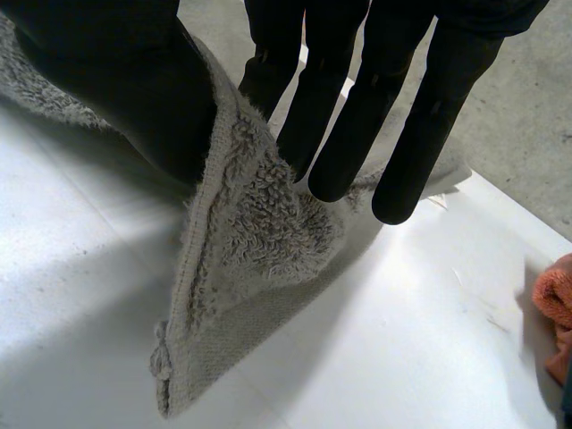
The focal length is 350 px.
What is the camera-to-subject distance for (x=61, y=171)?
0.14m

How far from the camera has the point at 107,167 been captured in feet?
0.51

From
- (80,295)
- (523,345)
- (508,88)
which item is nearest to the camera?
(80,295)

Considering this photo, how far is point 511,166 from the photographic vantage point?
1.721ft

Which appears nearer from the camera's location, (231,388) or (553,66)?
(231,388)

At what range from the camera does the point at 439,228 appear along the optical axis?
0.928ft

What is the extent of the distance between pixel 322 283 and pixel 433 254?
117 mm

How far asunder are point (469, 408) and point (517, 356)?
0.07m

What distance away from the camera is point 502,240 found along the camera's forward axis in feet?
1.11

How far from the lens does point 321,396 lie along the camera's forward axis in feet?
0.41

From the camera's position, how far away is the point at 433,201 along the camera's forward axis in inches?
12.74

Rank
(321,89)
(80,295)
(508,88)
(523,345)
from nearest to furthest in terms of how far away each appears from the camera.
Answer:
(80,295) → (321,89) → (523,345) → (508,88)

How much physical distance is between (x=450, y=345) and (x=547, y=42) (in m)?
0.48

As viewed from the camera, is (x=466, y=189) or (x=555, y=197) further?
(x=555, y=197)

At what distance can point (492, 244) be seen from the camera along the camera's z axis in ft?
1.05

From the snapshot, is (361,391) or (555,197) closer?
(361,391)

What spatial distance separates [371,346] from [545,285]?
0.15 metres

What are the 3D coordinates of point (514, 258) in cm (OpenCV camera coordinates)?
(21.1, 4.3, 31.8)

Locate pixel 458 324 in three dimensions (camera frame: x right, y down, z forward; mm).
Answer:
(100, 64, 198)

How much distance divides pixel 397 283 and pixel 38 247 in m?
0.17

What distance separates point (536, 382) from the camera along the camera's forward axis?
19.2cm

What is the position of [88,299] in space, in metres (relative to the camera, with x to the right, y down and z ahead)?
(-0.061, 0.028, 0.110)

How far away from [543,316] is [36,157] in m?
0.32
